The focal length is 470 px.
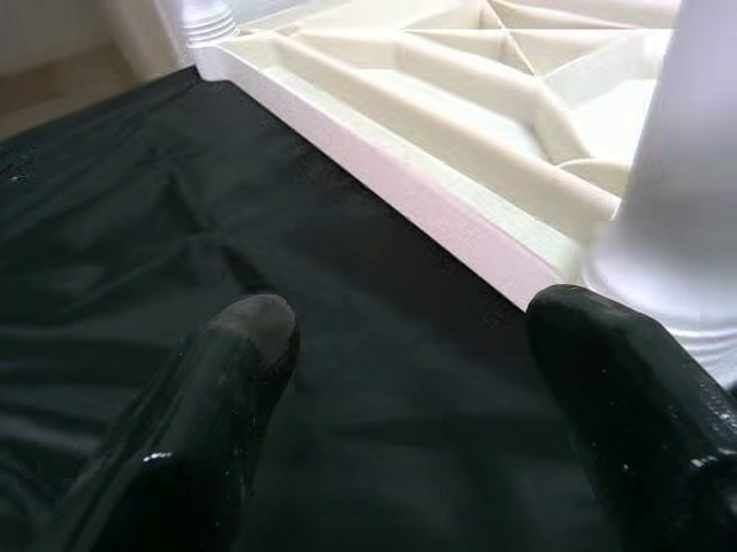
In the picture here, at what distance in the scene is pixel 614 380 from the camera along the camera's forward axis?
0.227 ft

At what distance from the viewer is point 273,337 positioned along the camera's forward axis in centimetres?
8.3

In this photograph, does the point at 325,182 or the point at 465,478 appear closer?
the point at 465,478

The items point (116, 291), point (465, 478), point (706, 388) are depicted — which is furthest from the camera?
point (116, 291)

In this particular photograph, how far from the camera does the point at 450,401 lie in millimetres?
168

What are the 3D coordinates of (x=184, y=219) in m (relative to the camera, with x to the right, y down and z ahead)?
(-0.113, -0.034, 0.279)

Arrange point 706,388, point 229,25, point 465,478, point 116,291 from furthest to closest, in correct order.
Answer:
point 229,25 → point 116,291 → point 465,478 → point 706,388

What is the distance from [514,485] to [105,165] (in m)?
0.355

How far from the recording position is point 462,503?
144mm

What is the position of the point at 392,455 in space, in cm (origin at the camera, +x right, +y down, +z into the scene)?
(0.7, 6.2, 15.9)

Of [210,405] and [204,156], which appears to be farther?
[204,156]

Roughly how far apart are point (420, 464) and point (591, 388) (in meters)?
0.094

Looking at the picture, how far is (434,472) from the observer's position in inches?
6.03

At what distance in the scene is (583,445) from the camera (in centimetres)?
7.6

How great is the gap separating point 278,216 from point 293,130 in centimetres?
9.7

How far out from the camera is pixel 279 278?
0.229 m

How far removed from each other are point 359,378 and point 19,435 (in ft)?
0.496

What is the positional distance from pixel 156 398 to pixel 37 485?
17.1 cm

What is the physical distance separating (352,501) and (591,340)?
0.350 feet

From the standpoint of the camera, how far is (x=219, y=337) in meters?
0.073

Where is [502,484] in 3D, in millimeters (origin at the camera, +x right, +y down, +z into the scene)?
(41, 66, 145)

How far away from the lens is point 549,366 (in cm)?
9.0

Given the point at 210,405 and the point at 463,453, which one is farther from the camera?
the point at 463,453
